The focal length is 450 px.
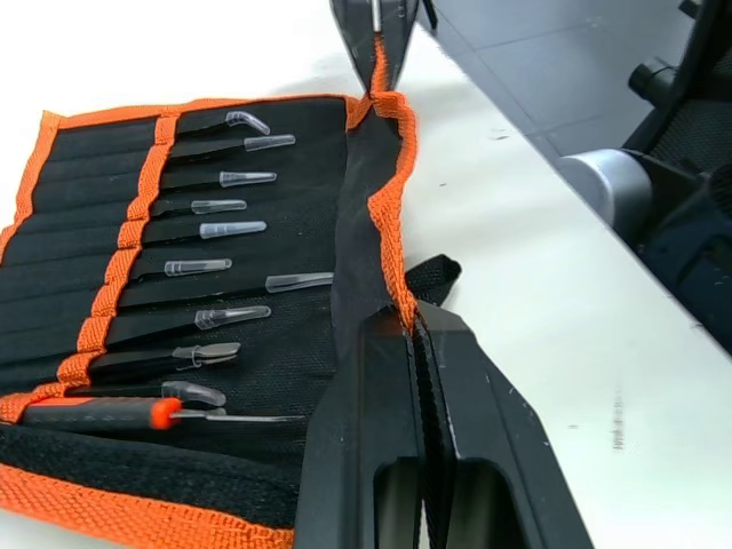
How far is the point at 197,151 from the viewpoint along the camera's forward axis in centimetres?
21.1

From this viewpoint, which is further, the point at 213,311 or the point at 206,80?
the point at 206,80

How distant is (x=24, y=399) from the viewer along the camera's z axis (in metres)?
0.138

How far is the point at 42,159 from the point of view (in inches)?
8.75

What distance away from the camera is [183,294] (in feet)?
0.549

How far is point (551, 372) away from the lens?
140 mm

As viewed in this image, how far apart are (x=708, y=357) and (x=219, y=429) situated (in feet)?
0.492

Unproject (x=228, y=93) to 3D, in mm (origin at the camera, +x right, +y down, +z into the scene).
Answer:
(-79, -102, 255)

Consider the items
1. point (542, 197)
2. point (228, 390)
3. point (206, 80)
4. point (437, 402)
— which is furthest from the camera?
point (206, 80)

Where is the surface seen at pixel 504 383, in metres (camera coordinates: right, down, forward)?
(0.021, 0.017, 0.068)

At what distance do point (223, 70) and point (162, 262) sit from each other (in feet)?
0.490

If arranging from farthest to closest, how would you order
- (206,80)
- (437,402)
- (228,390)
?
(206,80)
(228,390)
(437,402)

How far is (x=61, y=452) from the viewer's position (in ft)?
0.396

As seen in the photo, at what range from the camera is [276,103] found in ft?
0.746

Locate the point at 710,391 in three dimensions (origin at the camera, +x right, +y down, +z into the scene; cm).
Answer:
(10.1, 3.5, 13.1)

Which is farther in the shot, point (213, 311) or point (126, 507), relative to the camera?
point (213, 311)

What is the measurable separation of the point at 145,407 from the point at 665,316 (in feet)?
0.542

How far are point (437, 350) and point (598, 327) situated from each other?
0.328 feet

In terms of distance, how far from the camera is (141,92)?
0.861 feet

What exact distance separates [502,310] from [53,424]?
144 millimetres

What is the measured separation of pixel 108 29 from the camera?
32.3 cm

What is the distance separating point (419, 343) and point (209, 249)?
0.128m
